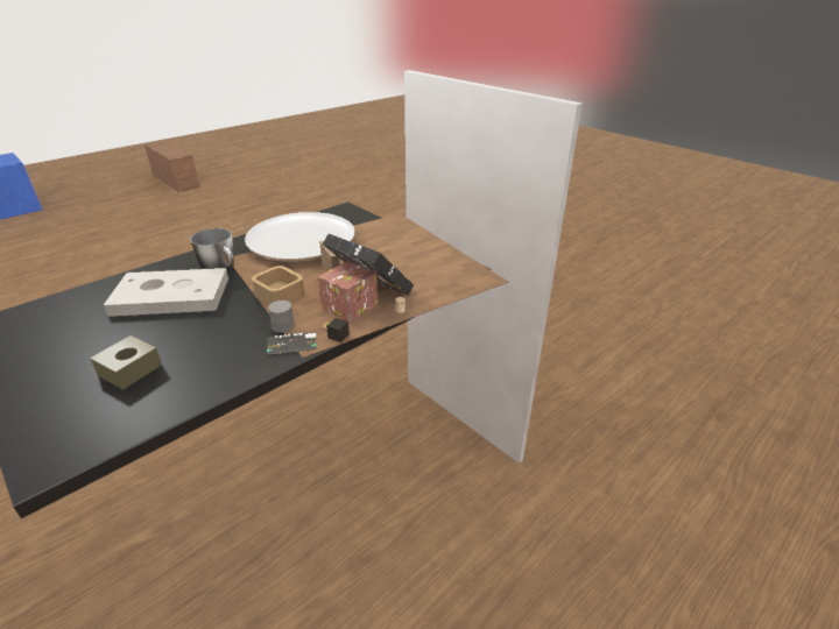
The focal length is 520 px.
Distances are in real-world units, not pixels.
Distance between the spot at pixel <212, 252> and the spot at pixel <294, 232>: 25 cm
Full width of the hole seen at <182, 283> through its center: 4 cm
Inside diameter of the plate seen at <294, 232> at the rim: 26 cm
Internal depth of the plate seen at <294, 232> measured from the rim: 2 cm
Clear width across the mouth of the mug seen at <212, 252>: 8 cm
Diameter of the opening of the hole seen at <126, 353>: 3 cm
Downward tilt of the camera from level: 34°
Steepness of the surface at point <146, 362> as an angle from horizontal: 89°
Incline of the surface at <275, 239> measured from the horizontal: 0°
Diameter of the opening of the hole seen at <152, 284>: 5 cm
